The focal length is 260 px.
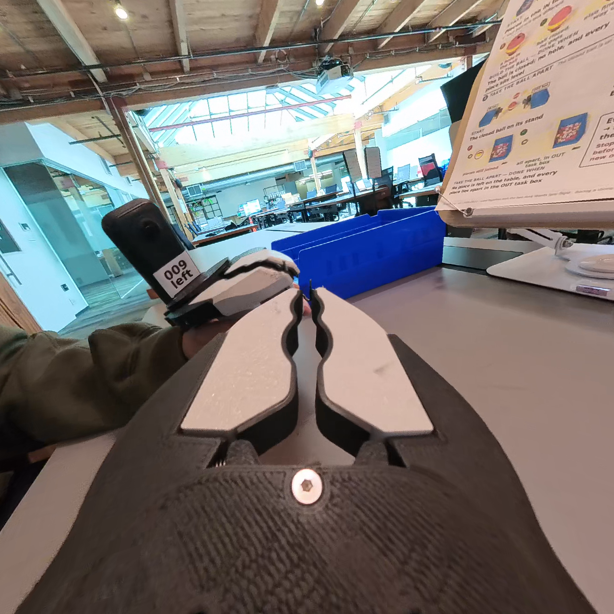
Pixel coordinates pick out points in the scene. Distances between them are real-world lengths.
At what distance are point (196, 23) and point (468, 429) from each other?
5536mm

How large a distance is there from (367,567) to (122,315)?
14.798 feet

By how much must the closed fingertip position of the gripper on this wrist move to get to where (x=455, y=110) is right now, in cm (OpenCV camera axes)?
(93.0, -122.0, 146.5)

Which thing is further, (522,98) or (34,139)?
(34,139)

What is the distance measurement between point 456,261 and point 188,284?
45.7 centimetres

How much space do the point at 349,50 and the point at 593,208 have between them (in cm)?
643.0

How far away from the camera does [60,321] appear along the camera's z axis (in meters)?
3.807

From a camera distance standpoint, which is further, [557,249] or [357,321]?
[557,249]

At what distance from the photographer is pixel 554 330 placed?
248mm

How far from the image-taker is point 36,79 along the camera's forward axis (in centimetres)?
361.4

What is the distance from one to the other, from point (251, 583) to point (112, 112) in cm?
590.9

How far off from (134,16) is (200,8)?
82.8 centimetres

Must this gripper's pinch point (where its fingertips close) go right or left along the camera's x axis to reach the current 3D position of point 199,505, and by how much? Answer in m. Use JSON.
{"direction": "left", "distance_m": 0.020}

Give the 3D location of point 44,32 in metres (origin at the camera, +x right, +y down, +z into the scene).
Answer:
(-3.159, -3.310, 3.102)

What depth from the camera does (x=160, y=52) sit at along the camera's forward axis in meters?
3.914

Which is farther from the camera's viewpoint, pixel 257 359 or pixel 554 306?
pixel 554 306

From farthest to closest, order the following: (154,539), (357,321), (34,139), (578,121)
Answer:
(34,139) → (578,121) → (357,321) → (154,539)

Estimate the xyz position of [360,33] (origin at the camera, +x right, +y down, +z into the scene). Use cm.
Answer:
(97.7, -498.3, 469.8)

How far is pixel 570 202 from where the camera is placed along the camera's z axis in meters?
0.236

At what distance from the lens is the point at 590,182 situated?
0.231 metres

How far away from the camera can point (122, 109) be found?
409.4 cm

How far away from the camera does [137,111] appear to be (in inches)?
176.24

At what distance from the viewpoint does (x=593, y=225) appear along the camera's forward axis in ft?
0.778

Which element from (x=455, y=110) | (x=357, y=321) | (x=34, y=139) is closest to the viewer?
(x=357, y=321)

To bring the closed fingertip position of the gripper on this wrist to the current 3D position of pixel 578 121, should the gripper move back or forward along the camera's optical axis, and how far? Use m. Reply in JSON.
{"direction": "forward", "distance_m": 0.103}

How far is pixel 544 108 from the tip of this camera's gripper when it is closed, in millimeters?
351

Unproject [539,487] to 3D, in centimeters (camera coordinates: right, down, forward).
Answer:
(12.6, 9.8, 13.9)
